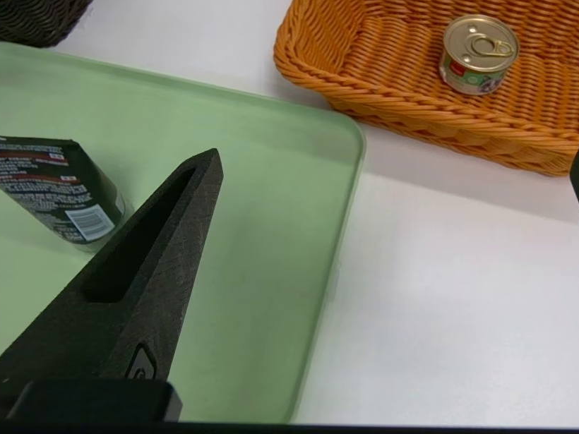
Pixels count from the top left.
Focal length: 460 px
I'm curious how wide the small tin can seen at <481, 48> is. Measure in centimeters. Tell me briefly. The estimated width of the small tin can seen at <481, 48> is 6.0 centimeters.
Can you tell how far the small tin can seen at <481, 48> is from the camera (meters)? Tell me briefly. The small tin can seen at <481, 48> has a depth from the camera of 0.403 meters.
